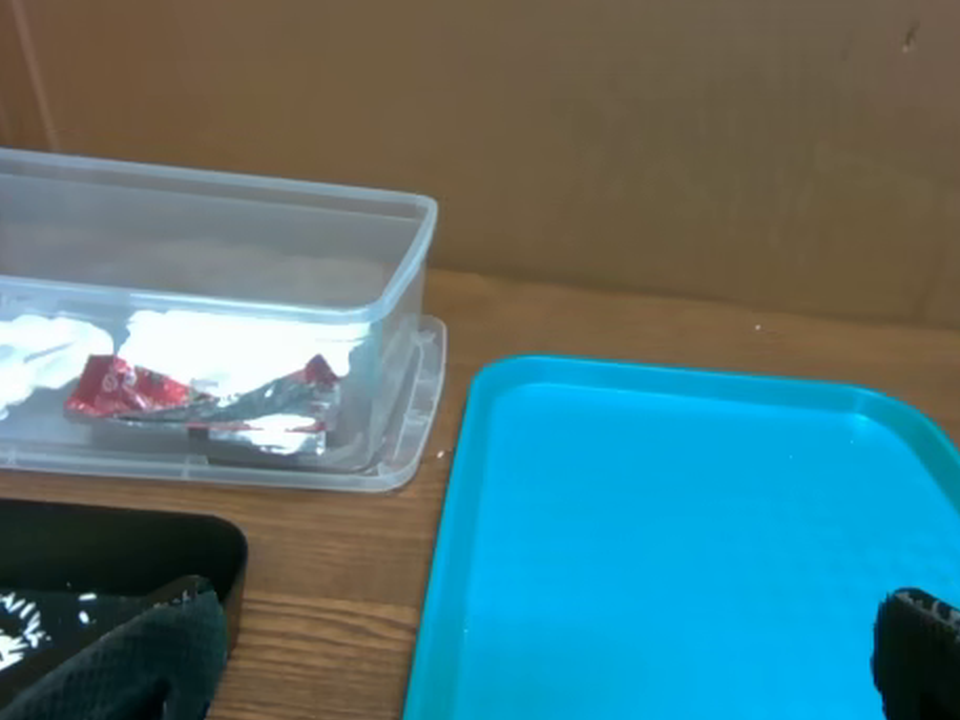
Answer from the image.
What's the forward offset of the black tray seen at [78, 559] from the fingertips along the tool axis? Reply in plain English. Roughly 0.141 meters.
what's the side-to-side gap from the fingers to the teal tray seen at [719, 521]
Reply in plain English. Estimate: 0.088 meters right.
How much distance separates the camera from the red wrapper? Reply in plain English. Maybe 0.323 meters.
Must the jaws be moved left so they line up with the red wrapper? yes
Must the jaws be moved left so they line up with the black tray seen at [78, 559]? yes
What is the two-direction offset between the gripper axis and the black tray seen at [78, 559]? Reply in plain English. Move the gripper 0.192 meters left and 0.115 meters down.
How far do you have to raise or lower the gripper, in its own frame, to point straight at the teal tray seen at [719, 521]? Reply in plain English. The gripper's vertical error to the teal tray seen at [719, 521], expressed in its own frame, is 0.159 meters down.
